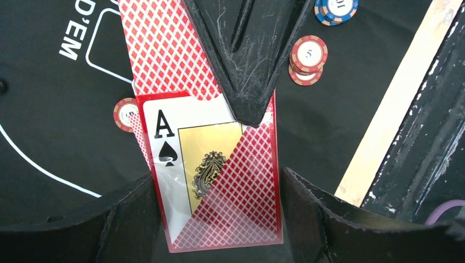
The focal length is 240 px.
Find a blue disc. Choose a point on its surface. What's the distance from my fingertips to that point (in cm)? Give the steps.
Where the fingertips would meet: at (223, 172), depth ~ 14.8 cm
Blue disc: at (338, 13), depth ~ 26.2 cm
Ahead = object depth - fingertip depth = 26.2 - 14.8 = 11.4 cm
Right of the fingertips ~ 12.2 cm
Down from the fingertips ~ -15.9 cm
Distance = sqrt(ahead**2 + right**2 + down**2) = sqrt(11.4**2 + 12.2**2 + (-15.9)**2) = 23.1 cm
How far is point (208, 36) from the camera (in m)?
0.090
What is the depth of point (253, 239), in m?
0.127
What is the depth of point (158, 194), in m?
0.121
